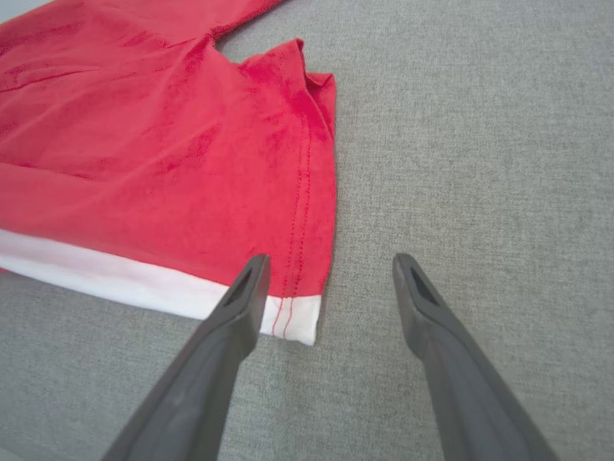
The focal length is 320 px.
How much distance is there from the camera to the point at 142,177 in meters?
0.16

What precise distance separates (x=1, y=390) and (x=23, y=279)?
0.06m

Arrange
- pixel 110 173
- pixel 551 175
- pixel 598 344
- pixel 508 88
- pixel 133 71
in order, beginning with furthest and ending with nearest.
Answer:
pixel 133 71 > pixel 110 173 > pixel 508 88 > pixel 551 175 > pixel 598 344

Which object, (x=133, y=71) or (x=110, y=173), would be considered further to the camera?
(x=133, y=71)

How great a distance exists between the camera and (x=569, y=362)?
93 mm

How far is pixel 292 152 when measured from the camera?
15.0 centimetres

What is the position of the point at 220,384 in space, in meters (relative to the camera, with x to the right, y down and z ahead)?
(-0.019, 0.033, 0.070)

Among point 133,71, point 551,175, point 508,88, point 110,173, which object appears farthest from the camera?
point 133,71

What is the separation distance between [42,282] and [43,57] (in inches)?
6.79

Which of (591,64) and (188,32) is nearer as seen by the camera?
(591,64)

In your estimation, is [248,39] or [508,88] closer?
[508,88]

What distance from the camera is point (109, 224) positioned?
154mm

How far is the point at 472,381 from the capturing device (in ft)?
0.21

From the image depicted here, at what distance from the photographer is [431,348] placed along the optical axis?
7.6cm

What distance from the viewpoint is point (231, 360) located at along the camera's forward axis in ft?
0.25

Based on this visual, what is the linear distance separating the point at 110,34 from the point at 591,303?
0.33 metres

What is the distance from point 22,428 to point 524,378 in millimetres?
220

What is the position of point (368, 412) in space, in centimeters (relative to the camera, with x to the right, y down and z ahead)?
(2.1, 6.3, 10.7)

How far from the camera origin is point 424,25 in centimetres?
17.4

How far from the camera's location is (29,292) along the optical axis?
0.18 m

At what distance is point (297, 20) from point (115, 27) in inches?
5.43

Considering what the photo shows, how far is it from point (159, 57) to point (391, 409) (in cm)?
23.2

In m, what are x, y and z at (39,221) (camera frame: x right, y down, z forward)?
(-0.132, -0.005, 0.164)
